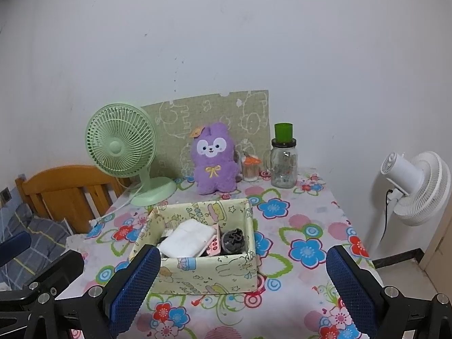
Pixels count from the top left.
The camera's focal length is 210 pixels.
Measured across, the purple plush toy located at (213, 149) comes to 0.12 m.
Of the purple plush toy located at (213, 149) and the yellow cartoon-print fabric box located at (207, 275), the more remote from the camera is the purple plush toy.
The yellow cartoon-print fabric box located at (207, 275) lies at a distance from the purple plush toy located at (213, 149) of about 0.41 m.
